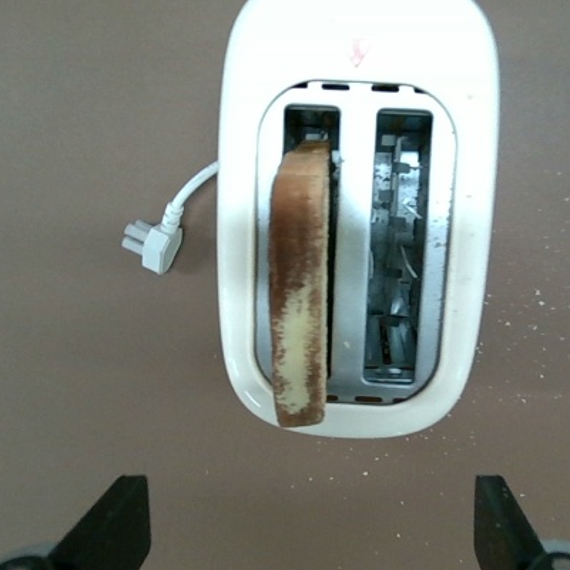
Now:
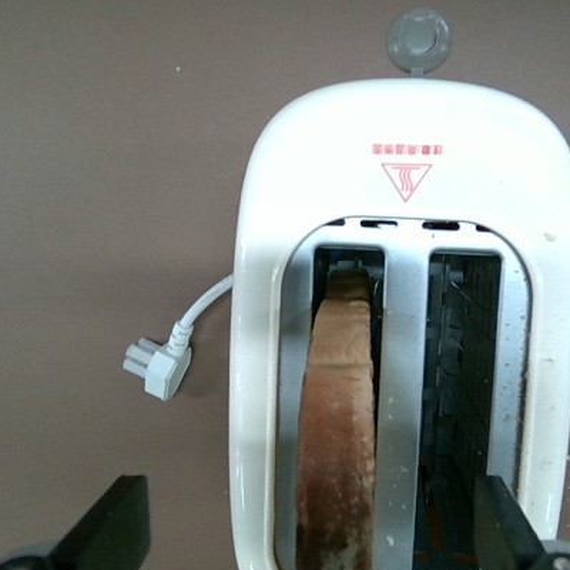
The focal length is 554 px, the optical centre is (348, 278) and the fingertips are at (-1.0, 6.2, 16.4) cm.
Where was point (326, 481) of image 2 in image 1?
[288, 241]
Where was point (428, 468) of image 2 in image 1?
[378, 308]
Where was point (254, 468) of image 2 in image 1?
[237, 285]
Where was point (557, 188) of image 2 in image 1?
[477, 55]
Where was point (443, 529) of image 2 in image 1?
[390, 354]
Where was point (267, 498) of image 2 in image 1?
[248, 313]
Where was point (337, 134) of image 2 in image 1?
[301, 10]
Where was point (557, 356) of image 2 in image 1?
[476, 194]
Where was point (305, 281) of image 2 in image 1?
[277, 136]
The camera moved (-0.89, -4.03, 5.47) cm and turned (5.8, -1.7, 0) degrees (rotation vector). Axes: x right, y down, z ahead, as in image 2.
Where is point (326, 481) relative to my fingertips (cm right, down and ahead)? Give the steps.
In image 1: (288, 241)
Lens distortion: small
Corrected for the turn = (288, 241) rotated by (-5.8, 1.7, 0) degrees = (305, 297)
Shift in y = 297 - 481 = -184 px
Pixels from centre = 297 - 278 = 19 px
Depth = (focal length · move down - pixels from centre · move ahead) / shift = (554 · (-4.03) - 19 · 5.47) / (-184) = (-2232.62 - 103.93) / (-184) = -2336.55 / (-184) = 12.7 cm
Right of the camera = (x - centre x) · depth / focal length = (326 - 348) · 12.7 / 554 = -0.5 cm
Down from the camera = (y - centre y) · depth / focal length = (481 - 278) · 12.7 / 554 = 4.7 cm
Offset = (right, down, depth) - fingertips = (-0.5, 4.7, 12.7) - (-1.0, 6.2, 16.4) = (0.5, -1.5, -3.7) cm
If I closed now, would that point be between the fingertips? no
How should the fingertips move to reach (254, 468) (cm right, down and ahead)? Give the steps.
In image 1: (237, 285)
Lens distortion: small
Corrected for the turn = (237, 285) rotated by (-5.8, 1.7, 0) degrees = (253, 341)
Shift in y = 341 - 468 = -127 px
Pixels from centre = 341 - 278 = 63 px
Depth = (focal length · move down - pixels from centre · move ahead) / shift = (554 · (-4.03) - 63 · 5.47) / (-127) = (-2232.62 - 344.61) / (-127) = -2577.23 / (-127) = 20.3 cm
Right of the camera = (x - centre x) · depth / focal length = (254 - 348) · 20.3 / 554 = -3.4 cm
Down from the camera = (y - centre y) · depth / focal length = (468 - 278) · 20.3 / 554 = 7.0 cm
Offset = (right, down, depth) - fingertips = (-3.4, 7.0, 20.3) - (-1.0, 6.2, 16.4) = (-2.4, 0.8, 3.9) cm
If I closed now, would that point be between the fingertips? no
